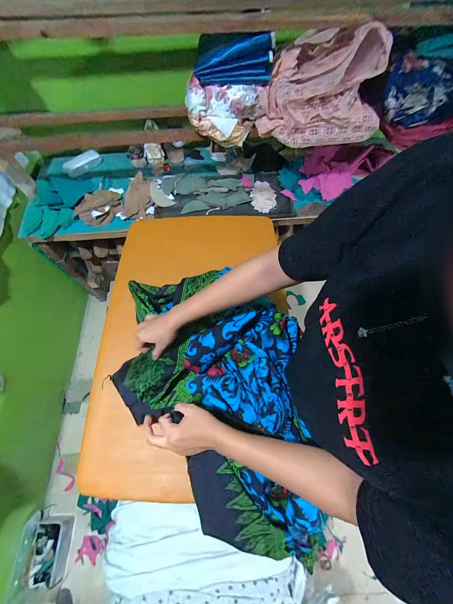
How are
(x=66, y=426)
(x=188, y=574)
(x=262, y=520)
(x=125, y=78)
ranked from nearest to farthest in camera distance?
(x=262, y=520) < (x=188, y=574) < (x=125, y=78) < (x=66, y=426)

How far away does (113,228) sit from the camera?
36.56 inches

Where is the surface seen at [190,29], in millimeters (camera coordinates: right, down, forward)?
(-79, -595, 536)

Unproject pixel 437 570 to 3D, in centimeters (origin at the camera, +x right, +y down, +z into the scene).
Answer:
(15.0, 19.0, 17.4)

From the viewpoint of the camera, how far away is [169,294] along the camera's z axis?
0.615m

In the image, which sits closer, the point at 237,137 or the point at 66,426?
the point at 237,137

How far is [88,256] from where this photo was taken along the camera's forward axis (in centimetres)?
113.4

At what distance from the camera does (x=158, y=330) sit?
49.0 cm

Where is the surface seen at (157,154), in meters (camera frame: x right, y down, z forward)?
(-0.278, -0.597, 0.993)

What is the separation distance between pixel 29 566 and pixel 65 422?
49.9 centimetres

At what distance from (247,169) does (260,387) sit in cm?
88.4

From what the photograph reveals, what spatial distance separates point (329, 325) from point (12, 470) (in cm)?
143.0

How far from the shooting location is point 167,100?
1.087m

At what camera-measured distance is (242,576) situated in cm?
50.5

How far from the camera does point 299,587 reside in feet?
1.831

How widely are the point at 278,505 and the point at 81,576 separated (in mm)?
1082

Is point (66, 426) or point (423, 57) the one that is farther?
point (66, 426)

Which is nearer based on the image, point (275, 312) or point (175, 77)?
point (275, 312)

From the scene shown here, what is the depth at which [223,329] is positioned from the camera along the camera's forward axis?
522 millimetres

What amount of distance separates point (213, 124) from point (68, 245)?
0.790 metres

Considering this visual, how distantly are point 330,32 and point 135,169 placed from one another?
0.784m

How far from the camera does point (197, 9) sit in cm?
54.2

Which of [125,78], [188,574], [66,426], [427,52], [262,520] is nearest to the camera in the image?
[262,520]
